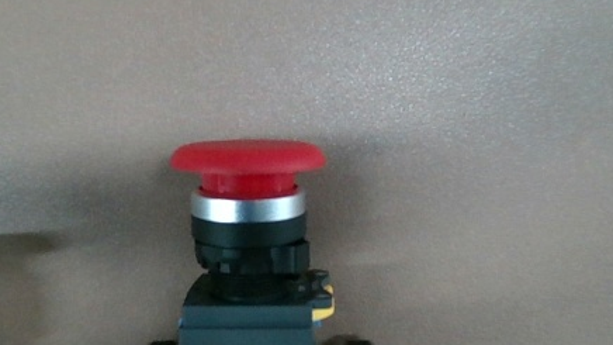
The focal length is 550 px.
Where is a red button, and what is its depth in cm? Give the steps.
Location: (238, 168)
Endpoints: (177, 169), (314, 169)
Apparent size = 314 - 177 = 137 px
True size ≈ 3.6 cm
Distance = focal length * true size / apparent size = 550 * 3.6 / 137 = 14.5 cm
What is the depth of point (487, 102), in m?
0.160
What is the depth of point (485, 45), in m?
0.159
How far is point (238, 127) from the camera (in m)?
0.162
